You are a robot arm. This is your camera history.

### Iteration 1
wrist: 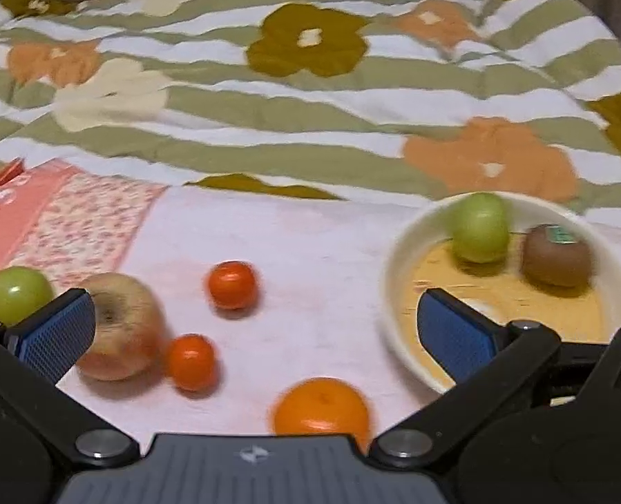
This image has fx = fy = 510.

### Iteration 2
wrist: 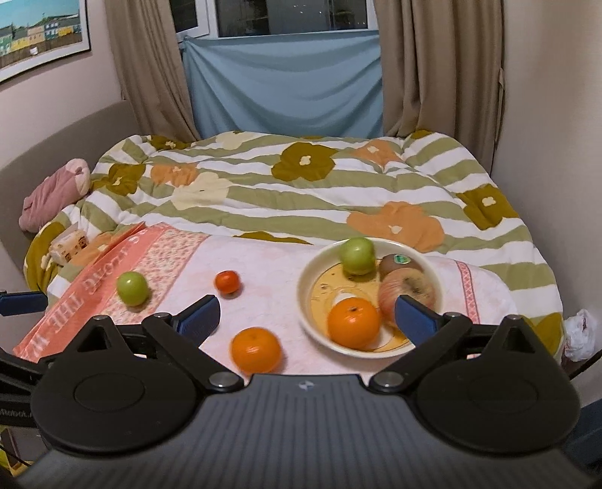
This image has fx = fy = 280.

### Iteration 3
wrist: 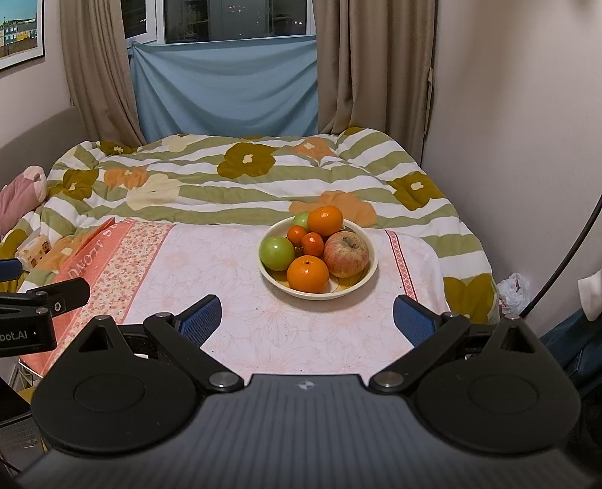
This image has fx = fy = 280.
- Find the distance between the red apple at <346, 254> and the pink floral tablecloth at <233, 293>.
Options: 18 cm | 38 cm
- 18 cm
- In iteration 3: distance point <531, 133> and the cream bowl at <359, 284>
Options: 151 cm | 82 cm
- 82 cm
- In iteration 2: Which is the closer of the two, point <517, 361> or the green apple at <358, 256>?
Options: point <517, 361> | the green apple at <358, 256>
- point <517, 361>
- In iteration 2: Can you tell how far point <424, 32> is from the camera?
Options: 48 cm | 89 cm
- 89 cm
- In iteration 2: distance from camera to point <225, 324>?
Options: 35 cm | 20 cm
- 35 cm
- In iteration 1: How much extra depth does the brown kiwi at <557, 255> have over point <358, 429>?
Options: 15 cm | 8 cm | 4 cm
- 8 cm
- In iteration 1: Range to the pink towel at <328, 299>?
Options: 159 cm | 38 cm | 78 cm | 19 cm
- 38 cm
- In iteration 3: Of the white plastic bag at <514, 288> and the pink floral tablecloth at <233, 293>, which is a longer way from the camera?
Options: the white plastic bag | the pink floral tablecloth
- the white plastic bag
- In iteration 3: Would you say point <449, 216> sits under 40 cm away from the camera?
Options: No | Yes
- No
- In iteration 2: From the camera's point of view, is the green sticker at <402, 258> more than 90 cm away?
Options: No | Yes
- No
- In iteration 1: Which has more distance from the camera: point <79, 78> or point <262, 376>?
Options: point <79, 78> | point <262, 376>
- point <79, 78>
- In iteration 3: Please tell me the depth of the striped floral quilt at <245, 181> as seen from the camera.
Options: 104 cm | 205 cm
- 104 cm
